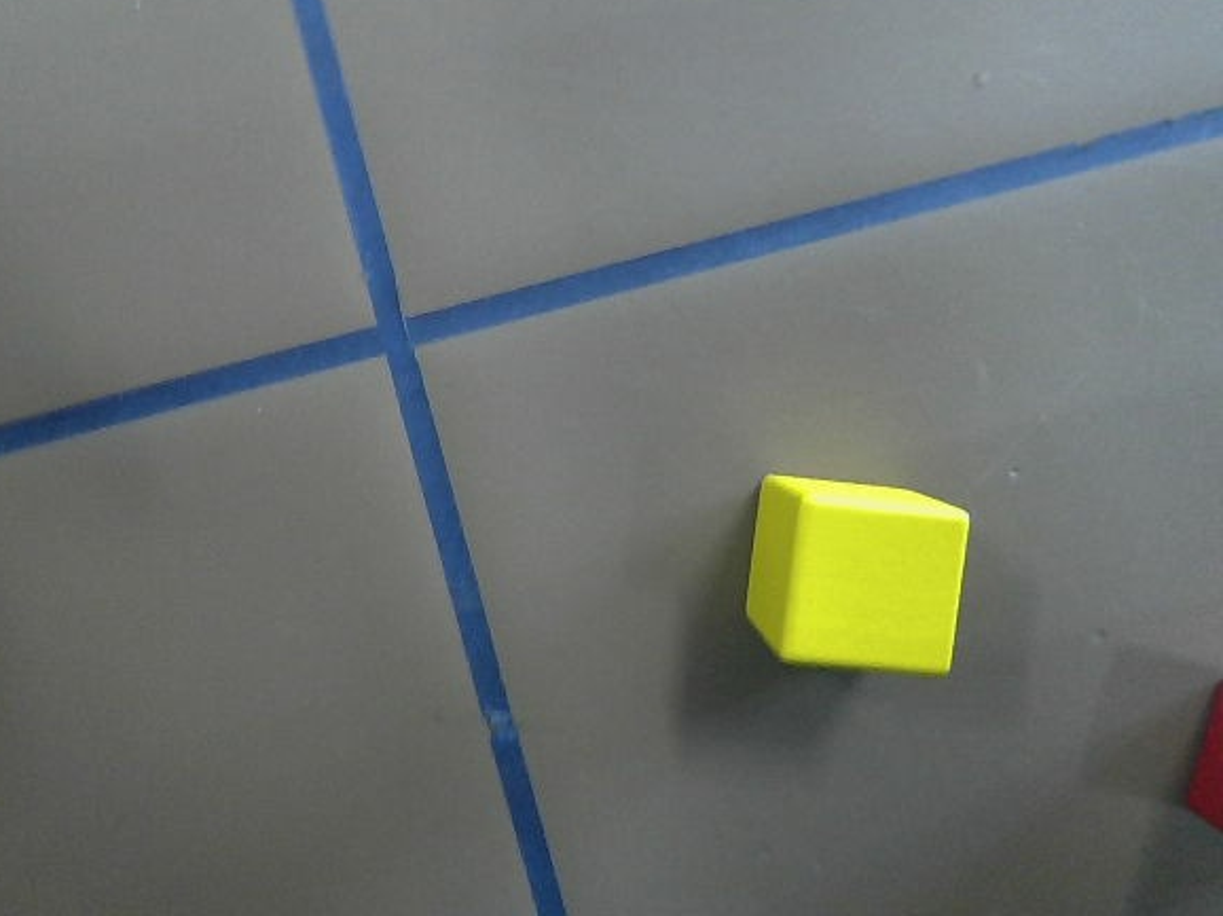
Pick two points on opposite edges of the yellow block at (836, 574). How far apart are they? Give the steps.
Real size ≈ 6.4 cm
Opposite edges: (751, 565), (961, 588)
Apparent size = √((961 − 751)² + (588 − 565)²) = 211 px
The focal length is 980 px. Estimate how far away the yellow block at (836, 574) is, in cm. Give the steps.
Depth = focal length × real size / apparent size = 980 × 6.4 / 211 = 29.7 cm
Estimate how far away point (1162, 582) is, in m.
0.334
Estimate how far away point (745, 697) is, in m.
0.334
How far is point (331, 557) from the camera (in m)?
0.328
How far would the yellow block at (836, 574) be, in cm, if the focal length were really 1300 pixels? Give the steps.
Depth = focal length × real size / apparent size = 1300 × 6.4 / 211 = 39.4 cm
